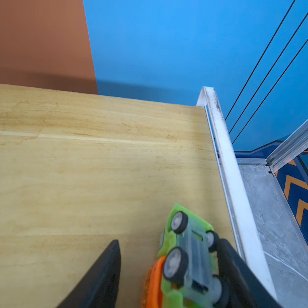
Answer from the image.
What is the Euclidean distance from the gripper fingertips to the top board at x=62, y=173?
Distance from the claw tips to the top board at x=62, y=173 is estimated at 0.089 metres.
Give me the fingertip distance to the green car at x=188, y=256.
The gap between the jaw tips and the green car at x=188, y=256 is about 0.022 metres.
